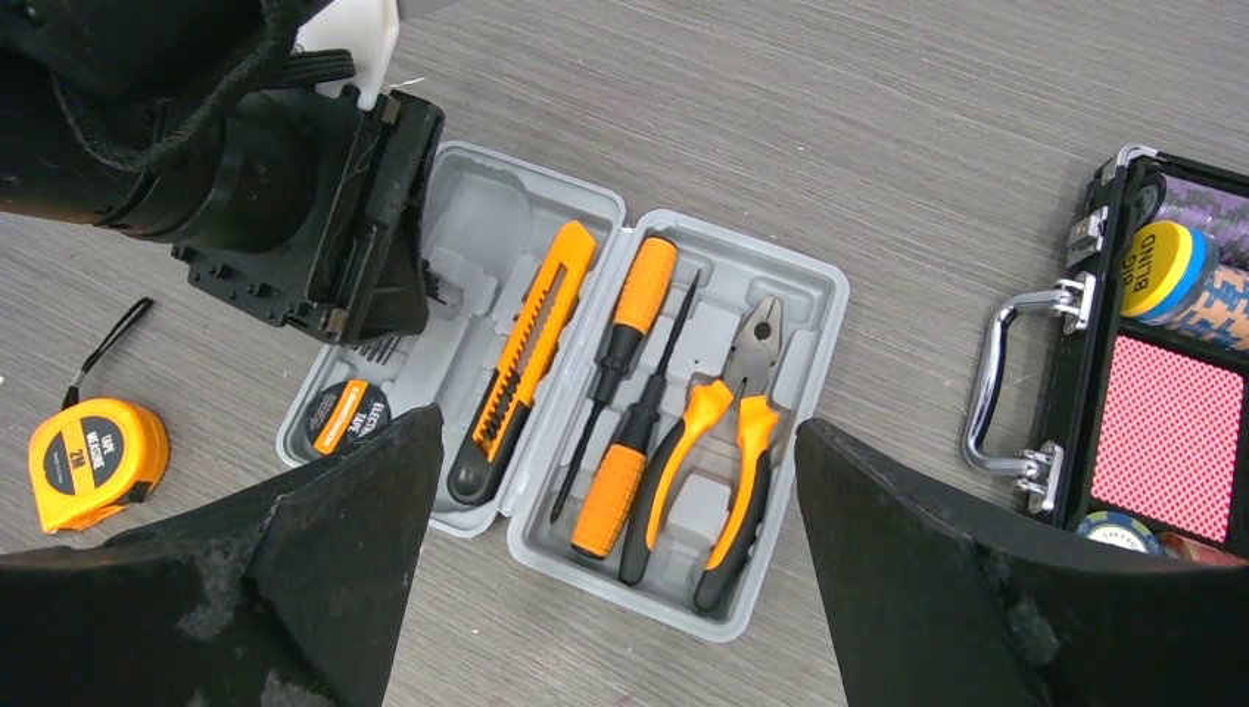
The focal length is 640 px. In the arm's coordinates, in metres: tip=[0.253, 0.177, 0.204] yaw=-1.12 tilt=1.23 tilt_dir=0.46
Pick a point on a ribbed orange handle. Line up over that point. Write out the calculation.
Ribbed orange handle: pixel (604, 511)
Going straight down, the gripper lands at: (635, 508)
Offset right in the picture ≈ -0.014 m
Offset up in the picture ≈ -0.002 m
Picture right, in the arm's axes = (cos(yaw), sin(yaw)) = (cos(-1.12), sin(-1.12)) = (0.436, -0.900)
Picture up, in the arm's axes = (-sin(yaw), cos(yaw)) = (0.900, 0.436)
Move = offset right * picture right + offset up * picture up = -0.014 * (0.436, -0.900) + (-0.002) * (0.900, 0.436) = (-0.008, 0.012) m
New position = tip + move = (0.253, 0.177) + (-0.008, 0.012) = (0.245, 0.189) m
Length of the move = sqrt((-0.008)^2 + 0.012^2) = 0.014 m
Lined up before moving (within 0.02 m)? 0.014 < 0.02, so yes
